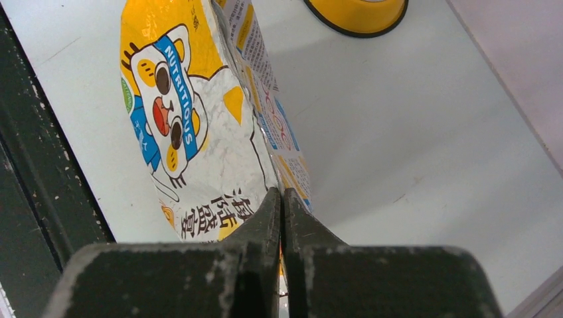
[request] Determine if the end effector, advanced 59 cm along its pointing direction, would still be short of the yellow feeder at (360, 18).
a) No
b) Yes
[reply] a
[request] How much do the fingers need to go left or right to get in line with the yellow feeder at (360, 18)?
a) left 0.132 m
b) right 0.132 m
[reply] b
